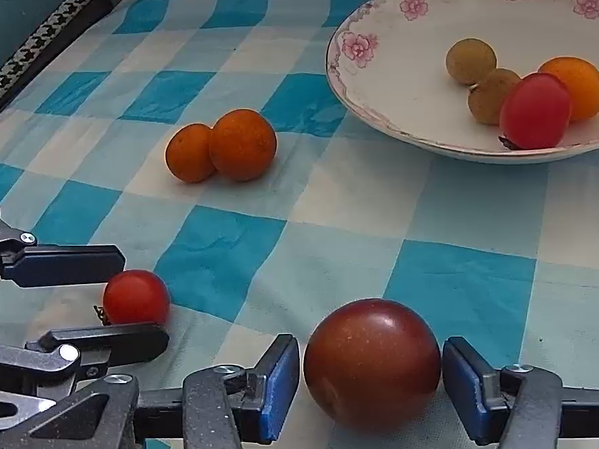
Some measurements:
[request] What would you say the width of the dark red plum at (372, 373) is? Round it. Reply in plain English.
[reply] I'd put it at 4 centimeters.
[request] Tell me the distance from the camera to the dark red plum at (372, 373). Round it. Reply in plain English.
[reply] The dark red plum at (372, 373) sits about 12 centimeters away.
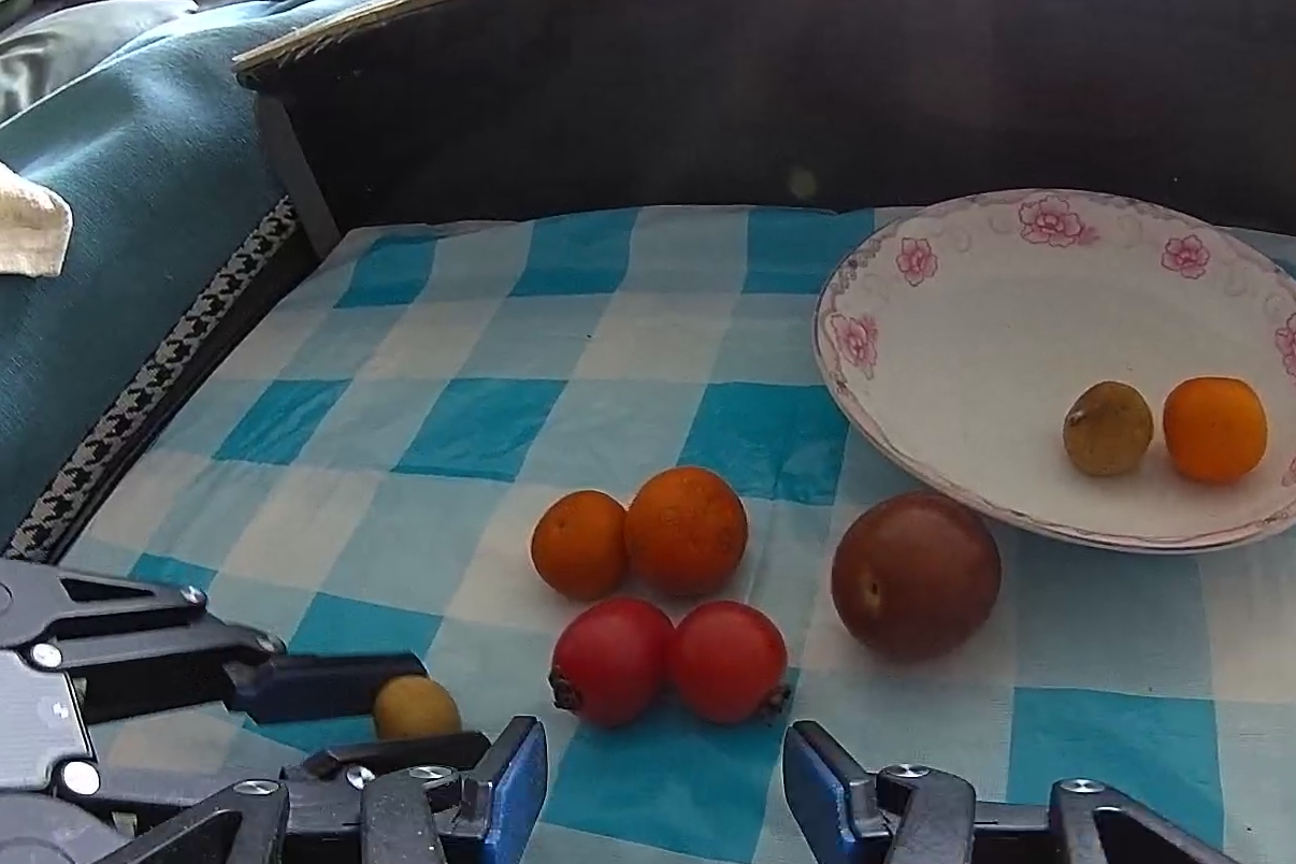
[request] What would you say the width of the dark brown round fruit at (913, 573) is? Round it. Reply in plain English.
[reply] I'd put it at 4 centimeters.
[request] Tell me the distance from the camera to the dark brown round fruit at (913, 573). Round it. Reply in plain English.
[reply] The dark brown round fruit at (913, 573) sits about 17 centimeters away.
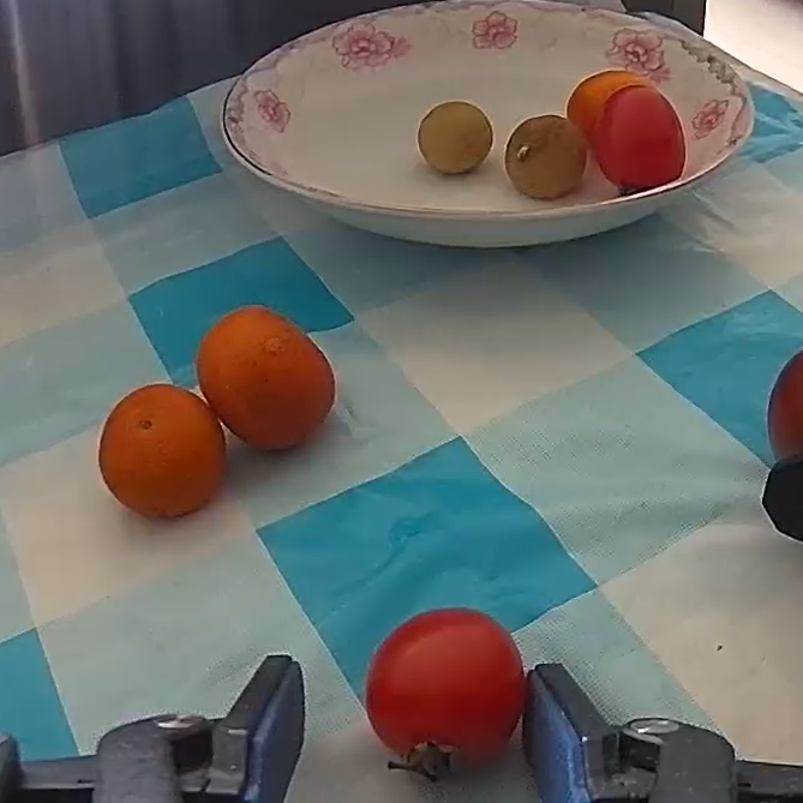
[request] What would you say the width of the small red tomato at (447, 687) is? Round it. Reply in plain English.
[reply] I'd put it at 3 centimeters.
[request] Tell me the distance from the camera to the small red tomato at (447, 687). Round it. Reply in plain English.
[reply] The small red tomato at (447, 687) sits about 14 centimeters away.
